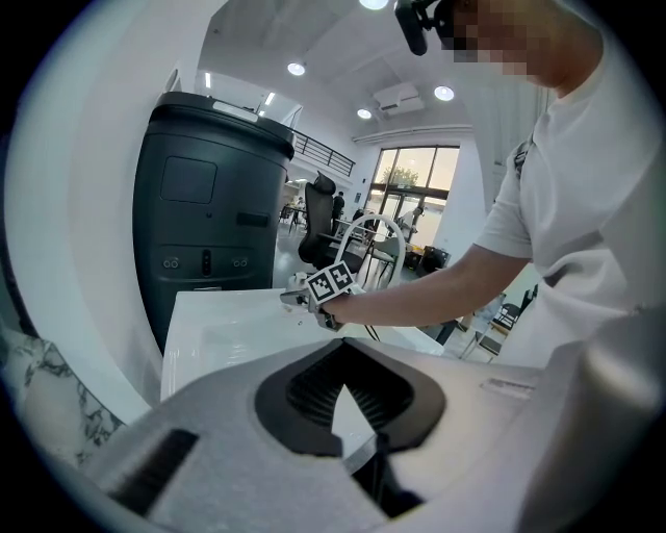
Give me the range from the camera to pixel x=309, y=153. Round it.
Answer: 4.9 meters.
Give me the range from the camera to pixel x=239, y=207. Round it.
Answer: 0.5 meters.
Give me the range from the camera to pixel x=262, y=189. Round it.
Answer: 0.5 meters.
Give me the range from the camera to pixel x=277, y=260. Round it.
Answer: 2.5 meters.
